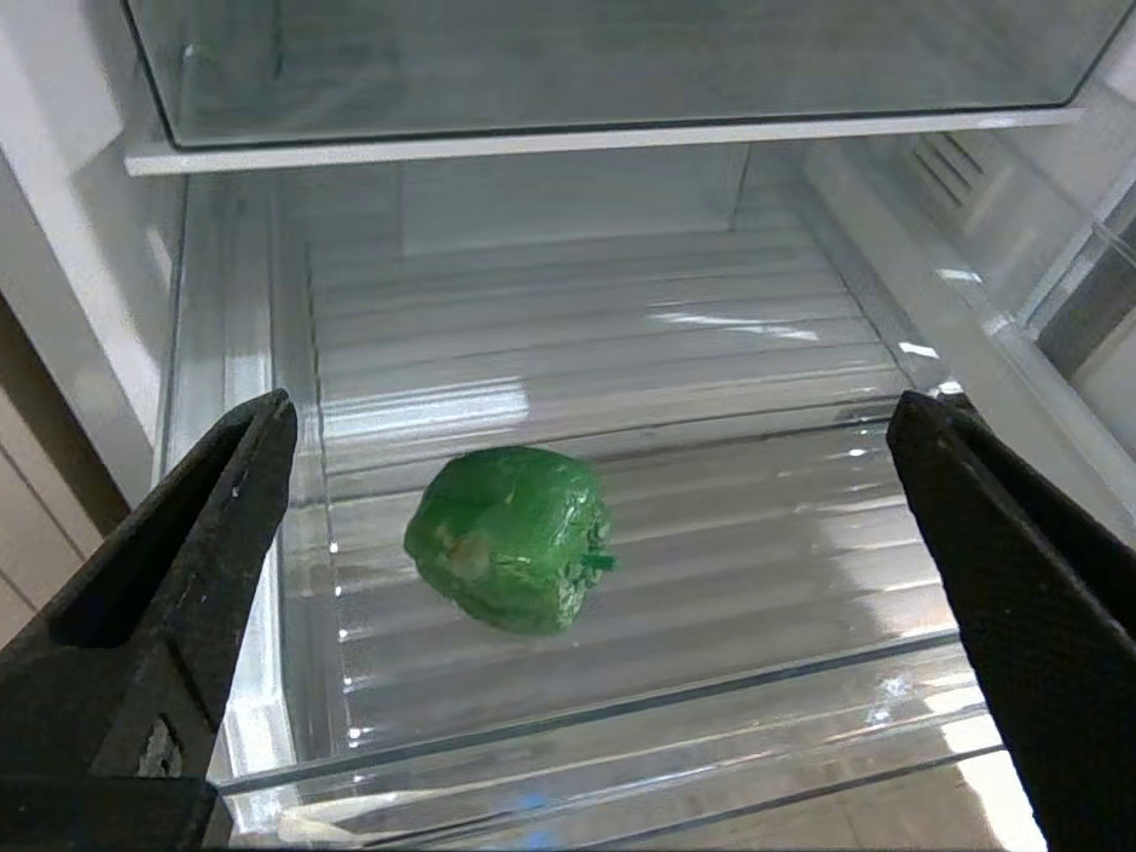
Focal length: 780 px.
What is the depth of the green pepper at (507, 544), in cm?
30.3
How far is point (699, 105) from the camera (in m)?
0.33
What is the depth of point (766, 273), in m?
0.48
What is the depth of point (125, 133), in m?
0.29
